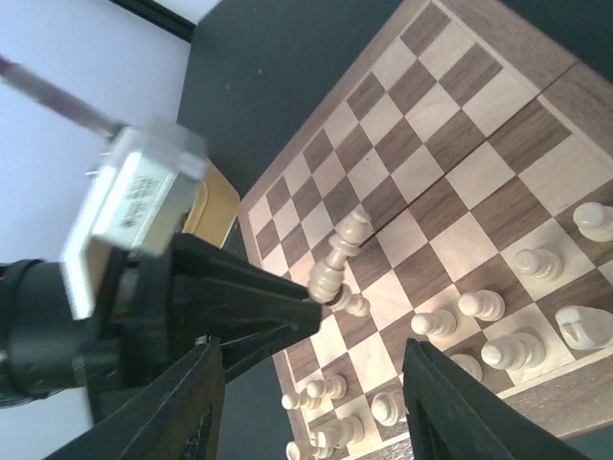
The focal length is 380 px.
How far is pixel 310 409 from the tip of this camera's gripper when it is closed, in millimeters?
210

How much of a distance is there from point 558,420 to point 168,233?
0.187m

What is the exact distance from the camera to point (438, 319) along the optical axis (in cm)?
20.4

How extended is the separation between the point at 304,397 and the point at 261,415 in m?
0.113

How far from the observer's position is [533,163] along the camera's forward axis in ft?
0.634

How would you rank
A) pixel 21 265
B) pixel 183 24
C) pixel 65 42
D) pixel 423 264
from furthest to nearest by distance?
1. pixel 183 24
2. pixel 65 42
3. pixel 423 264
4. pixel 21 265

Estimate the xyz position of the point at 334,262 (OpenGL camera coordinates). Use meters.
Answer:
(0.016, -0.015, -0.183)

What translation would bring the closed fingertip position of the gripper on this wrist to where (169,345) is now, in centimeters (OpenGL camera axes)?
(-5.3, -1.0, -4.5)

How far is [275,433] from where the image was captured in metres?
0.339

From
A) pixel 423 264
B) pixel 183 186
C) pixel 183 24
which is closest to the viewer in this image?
pixel 183 186

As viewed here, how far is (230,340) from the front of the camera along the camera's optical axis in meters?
0.186

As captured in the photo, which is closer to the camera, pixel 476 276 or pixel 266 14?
pixel 476 276

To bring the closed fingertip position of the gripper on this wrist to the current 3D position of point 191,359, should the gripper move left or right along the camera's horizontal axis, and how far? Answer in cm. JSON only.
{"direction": "left", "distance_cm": 2.6}

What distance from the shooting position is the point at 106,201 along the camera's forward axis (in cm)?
12.1

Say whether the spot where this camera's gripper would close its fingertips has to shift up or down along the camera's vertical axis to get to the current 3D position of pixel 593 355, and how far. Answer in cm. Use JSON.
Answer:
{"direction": "down", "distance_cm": 2.1}

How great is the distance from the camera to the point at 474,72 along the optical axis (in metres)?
0.228

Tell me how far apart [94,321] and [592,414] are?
0.672 feet

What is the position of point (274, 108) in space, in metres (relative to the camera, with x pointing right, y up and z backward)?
(-0.033, 0.144, -0.441)

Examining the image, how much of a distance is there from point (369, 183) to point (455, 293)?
0.102 metres

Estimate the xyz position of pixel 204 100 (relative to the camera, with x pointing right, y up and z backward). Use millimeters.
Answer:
(-160, 213, -610)

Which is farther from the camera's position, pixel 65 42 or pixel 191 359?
pixel 65 42

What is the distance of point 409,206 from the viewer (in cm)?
24.6

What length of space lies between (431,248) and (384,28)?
7.23 inches

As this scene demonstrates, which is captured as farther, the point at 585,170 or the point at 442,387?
the point at 585,170

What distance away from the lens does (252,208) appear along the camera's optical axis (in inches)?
15.45

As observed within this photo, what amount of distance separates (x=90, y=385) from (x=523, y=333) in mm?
189

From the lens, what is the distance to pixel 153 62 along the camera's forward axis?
740mm
